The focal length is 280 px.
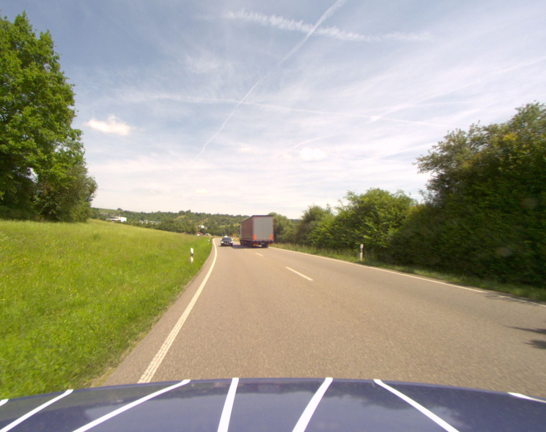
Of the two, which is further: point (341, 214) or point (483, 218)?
point (341, 214)

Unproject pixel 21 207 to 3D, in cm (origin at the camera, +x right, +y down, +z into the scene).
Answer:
(-2304, -79, 2243)

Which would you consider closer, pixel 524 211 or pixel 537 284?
pixel 537 284

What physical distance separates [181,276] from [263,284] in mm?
3538

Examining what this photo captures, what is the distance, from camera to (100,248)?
1488 cm

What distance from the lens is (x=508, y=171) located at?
1072 centimetres

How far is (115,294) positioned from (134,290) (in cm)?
108

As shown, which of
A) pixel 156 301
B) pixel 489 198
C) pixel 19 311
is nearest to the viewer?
pixel 19 311

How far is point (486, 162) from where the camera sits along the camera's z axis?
11.8m

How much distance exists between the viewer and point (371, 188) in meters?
22.4

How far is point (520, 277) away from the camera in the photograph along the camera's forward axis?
9.31 meters

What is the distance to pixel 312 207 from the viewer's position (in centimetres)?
3326

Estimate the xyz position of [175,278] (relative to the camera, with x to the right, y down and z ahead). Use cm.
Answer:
(-364, 231, 961)

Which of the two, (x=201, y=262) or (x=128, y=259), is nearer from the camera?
(x=128, y=259)

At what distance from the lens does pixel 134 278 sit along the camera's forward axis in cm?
961

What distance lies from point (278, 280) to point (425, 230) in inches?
295

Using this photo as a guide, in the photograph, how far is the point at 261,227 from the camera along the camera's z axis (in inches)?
1260

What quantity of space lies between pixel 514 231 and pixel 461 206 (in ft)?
8.45

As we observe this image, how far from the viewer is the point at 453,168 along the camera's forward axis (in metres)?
14.9

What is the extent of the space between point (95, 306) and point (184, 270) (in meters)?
6.16

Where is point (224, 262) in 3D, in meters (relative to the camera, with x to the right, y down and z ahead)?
(-3.22, 3.00, 17.18)

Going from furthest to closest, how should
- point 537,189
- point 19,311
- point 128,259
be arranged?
point 128,259, point 537,189, point 19,311

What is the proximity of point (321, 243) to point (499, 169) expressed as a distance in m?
15.3
